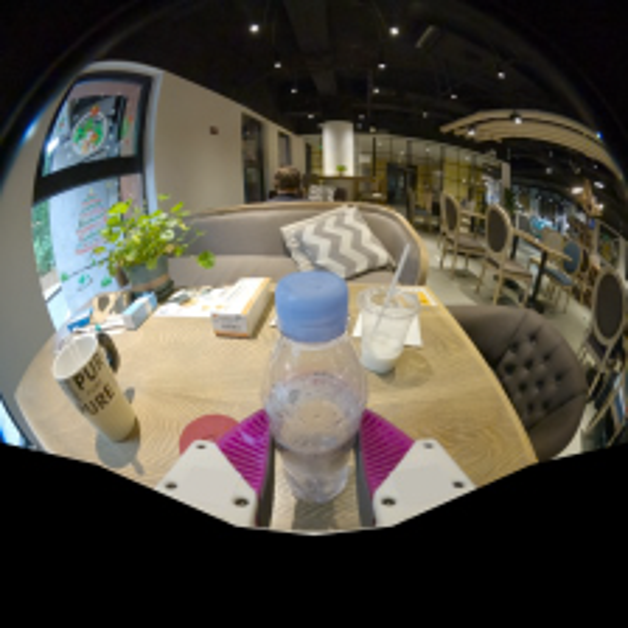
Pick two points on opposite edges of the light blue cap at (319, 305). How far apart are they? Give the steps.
True size: about 2.7 cm
Endpoints: (276, 305), (346, 305)
Size in the image = 346 - 276 = 70 px
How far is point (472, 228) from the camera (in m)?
3.570
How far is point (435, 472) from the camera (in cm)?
7.0
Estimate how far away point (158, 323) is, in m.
0.477
